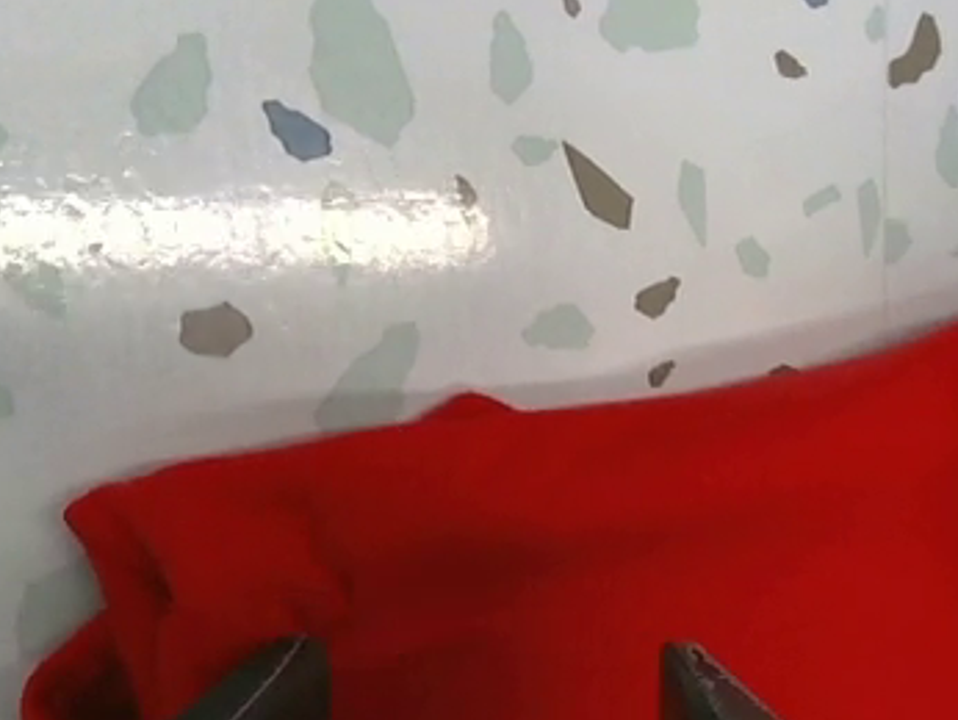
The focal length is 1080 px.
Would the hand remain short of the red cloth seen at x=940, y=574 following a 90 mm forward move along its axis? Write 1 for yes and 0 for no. 0
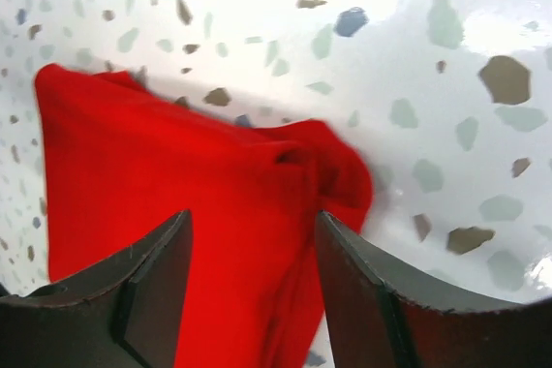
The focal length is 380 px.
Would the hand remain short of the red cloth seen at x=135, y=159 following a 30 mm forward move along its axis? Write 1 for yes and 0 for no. 1
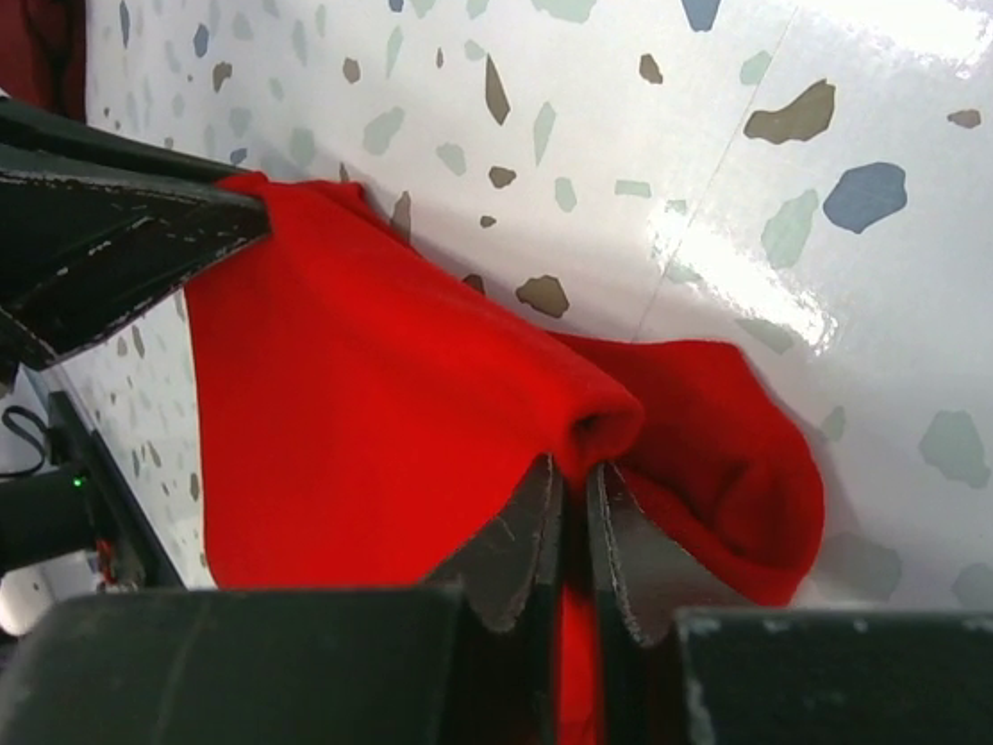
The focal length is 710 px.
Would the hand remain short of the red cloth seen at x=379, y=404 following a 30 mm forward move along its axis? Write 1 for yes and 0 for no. 1
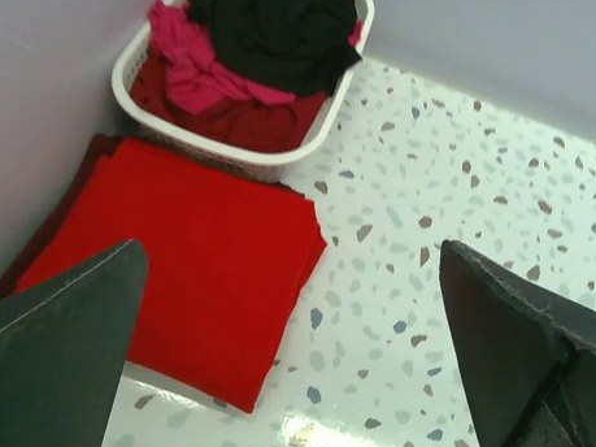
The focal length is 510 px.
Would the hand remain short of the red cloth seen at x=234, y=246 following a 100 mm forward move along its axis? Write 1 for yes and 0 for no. 1
